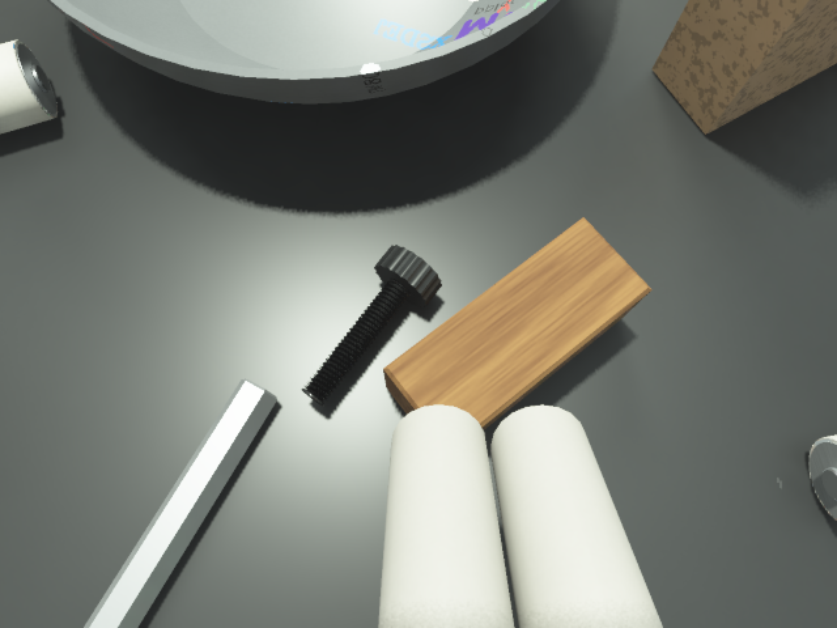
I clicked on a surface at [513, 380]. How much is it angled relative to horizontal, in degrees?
0
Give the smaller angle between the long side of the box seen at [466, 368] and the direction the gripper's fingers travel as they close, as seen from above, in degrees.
38
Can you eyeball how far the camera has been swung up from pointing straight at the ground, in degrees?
18
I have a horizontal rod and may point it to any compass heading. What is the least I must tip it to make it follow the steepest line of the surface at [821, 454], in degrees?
90
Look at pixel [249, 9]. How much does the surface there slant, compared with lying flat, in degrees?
0
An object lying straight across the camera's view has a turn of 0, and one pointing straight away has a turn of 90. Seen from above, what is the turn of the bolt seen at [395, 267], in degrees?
54
